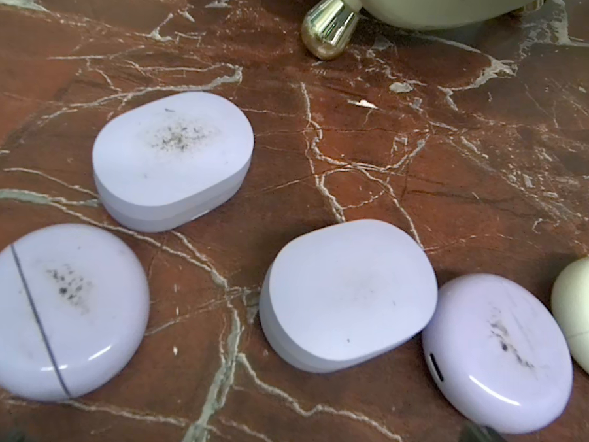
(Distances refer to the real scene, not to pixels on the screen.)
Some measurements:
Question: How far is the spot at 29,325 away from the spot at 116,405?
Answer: They're about 3.5 centimeters apart.

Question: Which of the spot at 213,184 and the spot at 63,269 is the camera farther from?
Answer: The spot at 213,184 is the more distant one.

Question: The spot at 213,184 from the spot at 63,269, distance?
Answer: Roughly 5.3 centimeters.

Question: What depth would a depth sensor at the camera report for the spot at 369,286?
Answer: I'd say 14.4 centimeters.

